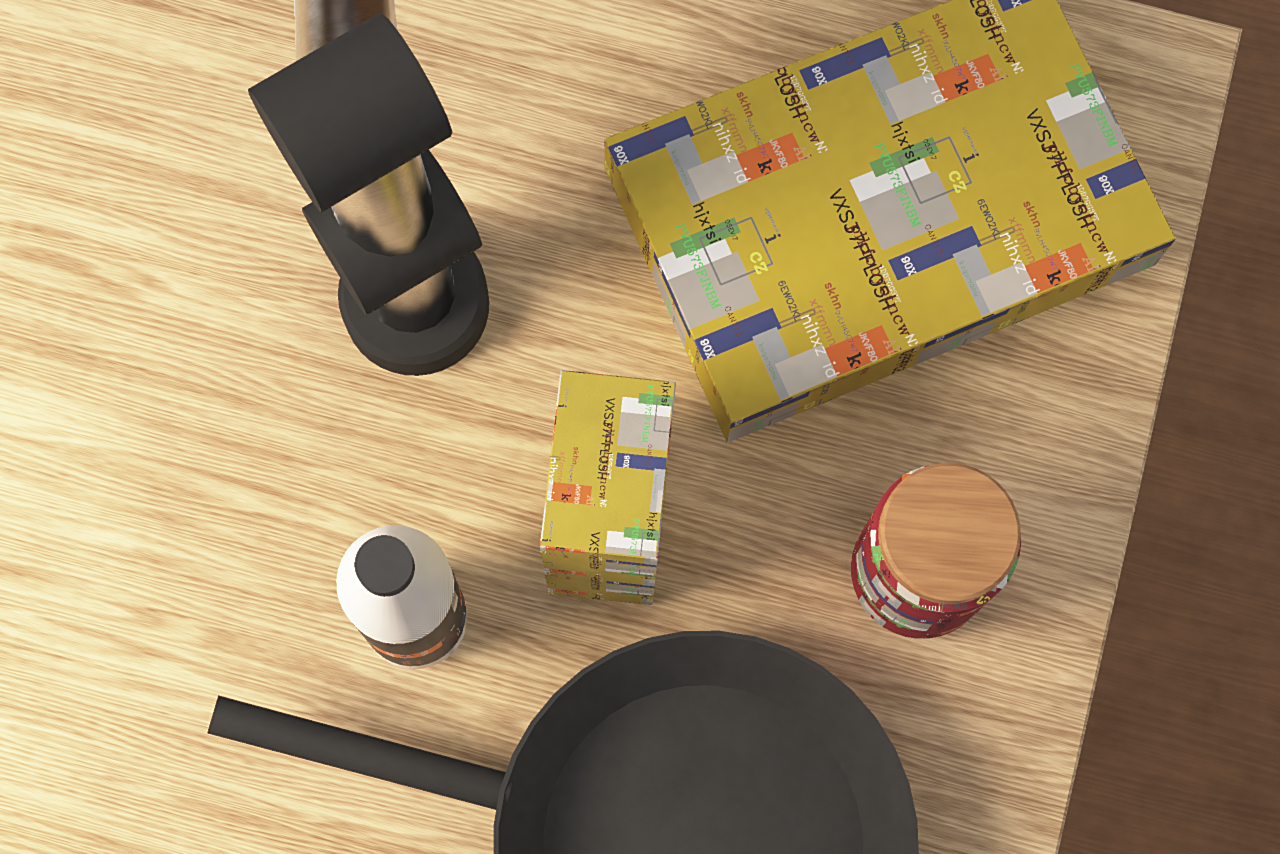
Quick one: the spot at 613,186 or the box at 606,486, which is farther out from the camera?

spot at 613,186

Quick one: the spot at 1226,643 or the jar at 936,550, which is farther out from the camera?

spot at 1226,643

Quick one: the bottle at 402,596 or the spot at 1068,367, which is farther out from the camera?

spot at 1068,367

